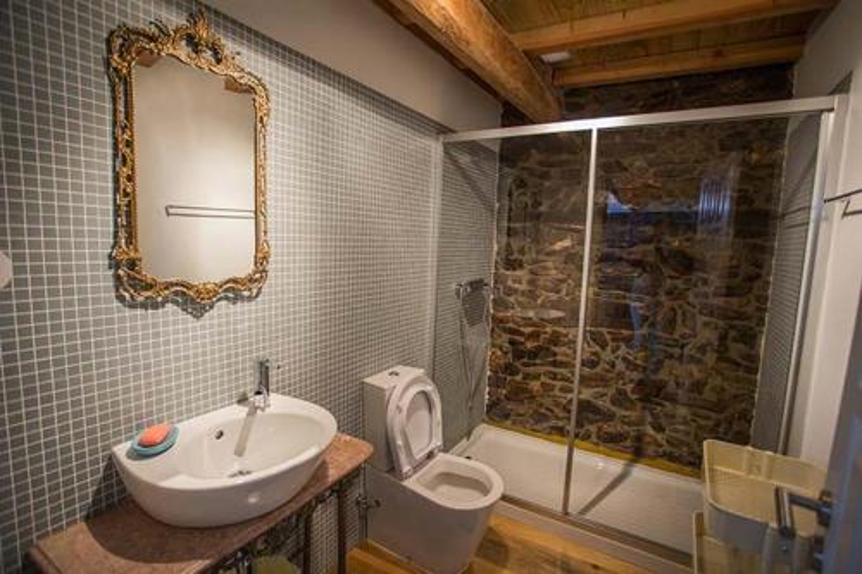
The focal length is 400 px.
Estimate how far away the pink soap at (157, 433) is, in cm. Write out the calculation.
Opposite edges: (137, 441), (173, 429)
True size ≈ 10.2 cm
Size in pixels = √((173 - 137)² + (441 - 429)²) = 38 px
Depth = focal length × true size / size in pixels = 400 × 10.2 / 38 = 107.4 cm
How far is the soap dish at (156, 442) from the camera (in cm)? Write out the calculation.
Opposite edges: (129, 450), (178, 432)
True size ≈ 13.8 cm
Size in pixels = √((178 - 129)² + (450 - 432)²) = 52 px
Depth = focal length × true size / size in pixels = 400 × 13.8 / 52 = 106.2 cm
